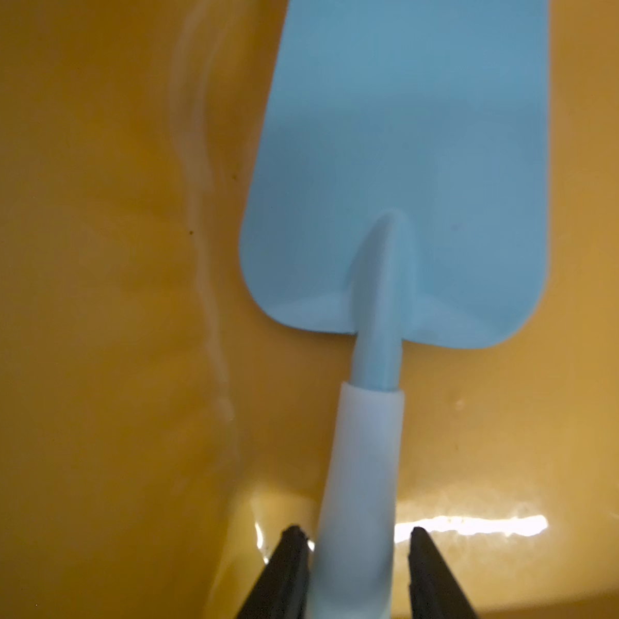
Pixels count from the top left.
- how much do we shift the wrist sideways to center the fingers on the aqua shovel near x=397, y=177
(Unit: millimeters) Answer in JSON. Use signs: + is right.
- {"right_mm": 12}
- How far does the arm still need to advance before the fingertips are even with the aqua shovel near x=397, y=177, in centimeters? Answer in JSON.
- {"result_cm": 3.3}
